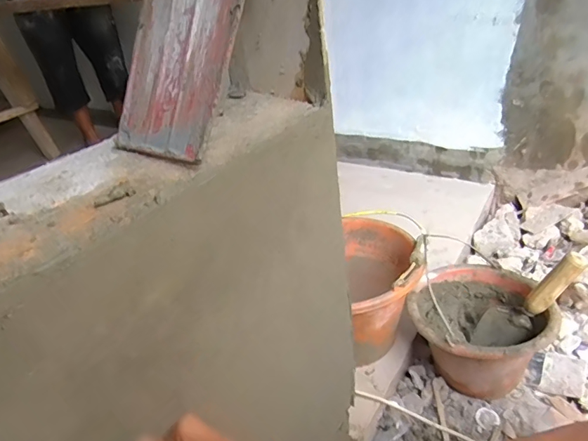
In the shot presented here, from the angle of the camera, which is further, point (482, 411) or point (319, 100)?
point (482, 411)

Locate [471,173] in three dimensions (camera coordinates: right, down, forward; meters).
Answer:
(0.600, -0.158, 1.448)

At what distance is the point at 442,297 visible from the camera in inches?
35.29

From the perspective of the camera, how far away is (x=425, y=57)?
1.38 meters

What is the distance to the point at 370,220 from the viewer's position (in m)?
0.91

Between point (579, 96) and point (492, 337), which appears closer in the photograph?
point (492, 337)

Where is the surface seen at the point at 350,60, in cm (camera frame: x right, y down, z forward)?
(20.2, -57.4, 154.7)

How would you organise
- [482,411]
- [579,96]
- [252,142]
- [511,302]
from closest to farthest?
1. [252,142]
2. [482,411]
3. [511,302]
4. [579,96]

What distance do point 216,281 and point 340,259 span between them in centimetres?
20.3

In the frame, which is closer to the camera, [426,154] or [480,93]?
[480,93]

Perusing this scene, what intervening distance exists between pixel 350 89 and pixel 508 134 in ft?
1.87

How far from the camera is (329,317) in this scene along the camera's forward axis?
51.4 cm

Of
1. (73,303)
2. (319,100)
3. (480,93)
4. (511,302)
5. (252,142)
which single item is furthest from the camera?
(480,93)

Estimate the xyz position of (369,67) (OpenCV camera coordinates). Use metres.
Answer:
(0.264, -0.533, 1.494)

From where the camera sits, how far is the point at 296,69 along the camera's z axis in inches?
15.89

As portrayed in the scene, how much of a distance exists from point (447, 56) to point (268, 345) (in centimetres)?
122.2

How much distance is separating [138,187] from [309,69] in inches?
7.79

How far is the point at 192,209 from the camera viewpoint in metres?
0.28

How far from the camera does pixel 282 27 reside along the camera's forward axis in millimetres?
389

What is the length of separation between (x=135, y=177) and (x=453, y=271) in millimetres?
764

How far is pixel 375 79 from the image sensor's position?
1499 millimetres

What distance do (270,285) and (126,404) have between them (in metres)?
0.15

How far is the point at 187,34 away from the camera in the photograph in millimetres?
306
